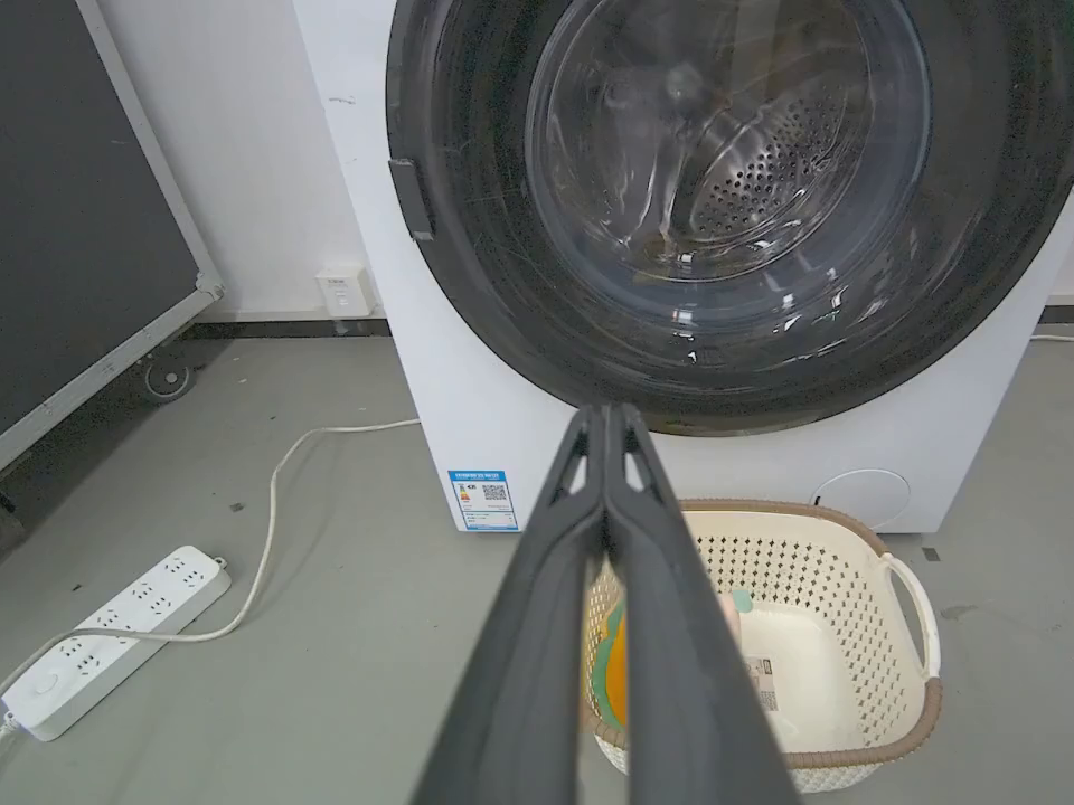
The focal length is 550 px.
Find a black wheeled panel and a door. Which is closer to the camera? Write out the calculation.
Black wheeled panel: pixel (21, 224), depth ≈ 73.5 cm
Door: pixel (469, 259), depth ≈ 44.7 cm
Compare the depths: 44.7 < 73.5
Closer: door
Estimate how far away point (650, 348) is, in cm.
49.9
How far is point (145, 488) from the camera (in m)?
0.871
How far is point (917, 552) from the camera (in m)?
0.686
